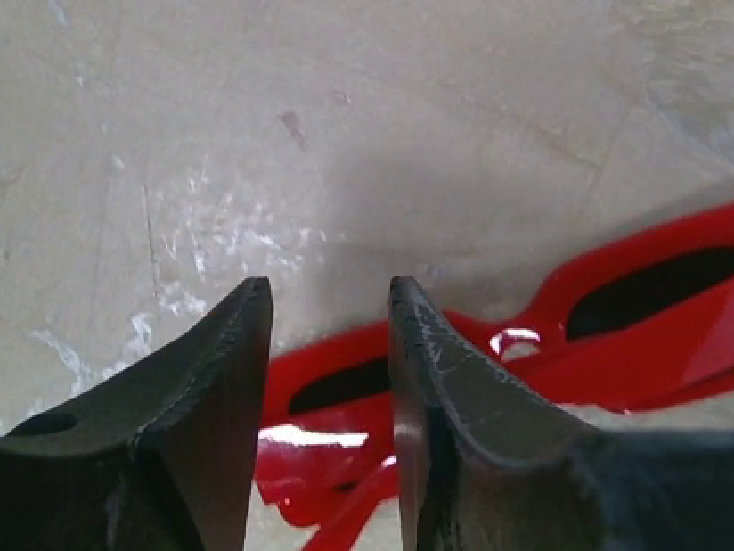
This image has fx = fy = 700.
The gap from the gripper tips to the sunglasses at 679,312 is around 8 centimeters.
